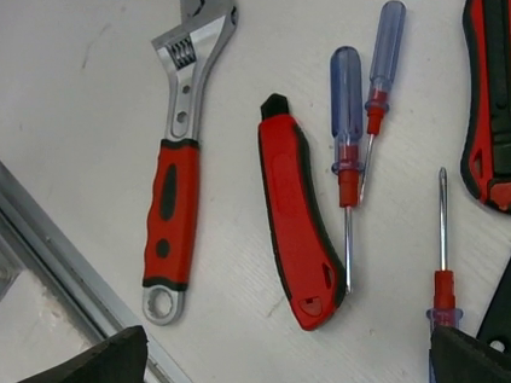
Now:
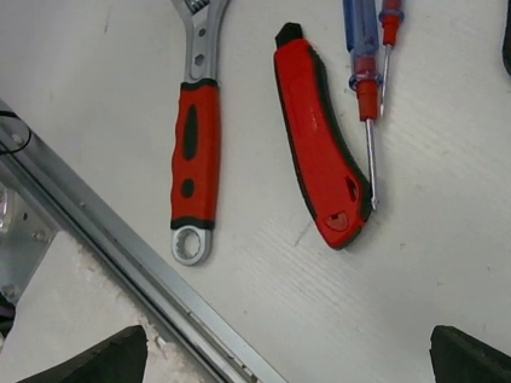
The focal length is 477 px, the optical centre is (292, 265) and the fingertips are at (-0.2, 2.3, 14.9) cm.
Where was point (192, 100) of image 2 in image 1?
[172, 159]
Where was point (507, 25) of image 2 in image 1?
[467, 142]
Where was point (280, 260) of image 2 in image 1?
[252, 329]
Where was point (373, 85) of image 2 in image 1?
[355, 174]
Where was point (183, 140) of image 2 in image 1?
[160, 199]
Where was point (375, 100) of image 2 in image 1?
[355, 189]
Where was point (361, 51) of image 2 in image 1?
[346, 138]
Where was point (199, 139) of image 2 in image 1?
[177, 200]
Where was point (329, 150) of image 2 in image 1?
[307, 232]
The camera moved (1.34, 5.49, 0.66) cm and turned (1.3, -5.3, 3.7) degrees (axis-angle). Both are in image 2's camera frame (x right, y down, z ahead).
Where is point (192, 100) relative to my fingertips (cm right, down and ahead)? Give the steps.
Match in image 1: (172, 159)
Lens distortion: small
With the camera's turn undone = (172, 159) rotated by (-1.3, 5.3, -3.7) degrees = (212, 179)
Disparity in y = 179 − 100 = 79 px
Pixels from centre = 179 − 265 = -86 px
Depth = (focal length × move down − pixels from centre × move ahead) / disparity = (477 × 5.49 − (-86) × 0.66) / 79 = (2618.73 − (-56.76)) / 79 = 2675.49 / 79 = 33.9 cm
Right of the camera = (x − centre x) × depth / focal length = (192 − 292) × 33.9 / 477 = -7.1 cm
Down from the camera = (y − centre y) × depth / focal length = (100 − 265) × 33.9 / 477 = -11.7 cm
From the fingertips = (right, down, depth) − fingertips = (-7.1, -11.7, 33.9) − (-0.2, 2.3, 14.9) = (-6.9, -14.0, 19.0) cm
Between the fingers? no
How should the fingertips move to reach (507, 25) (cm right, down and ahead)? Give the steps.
Match in image 1: (467, 142)
Lens distortion: small
With the camera's turn undone = (467, 142) rotated by (-1.3, 5.3, -3.7) degrees = (509, 136)
Disparity in y = 136 − 25 = 111 px
Pixels from centre = 136 − 265 = -129 px
Depth = (focal length × move down − pixels from centre × move ahead) / disparity = (477 × 5.49 − (-129) × 0.66) / 111 = (2618.73 − (-85.14)) / 111 = 2703.87 / 111 = 24.4 cm
Right of the camera ≈ 11.2 cm
Down from the camera ≈ -12.4 cm
From the fingertips = (right, down, depth) − fingertips = (11.2, -12.4, 24.4) − (-0.2, 2.3, 14.9) = (11.4, -14.7, 9.5) cm
Between the fingers? no
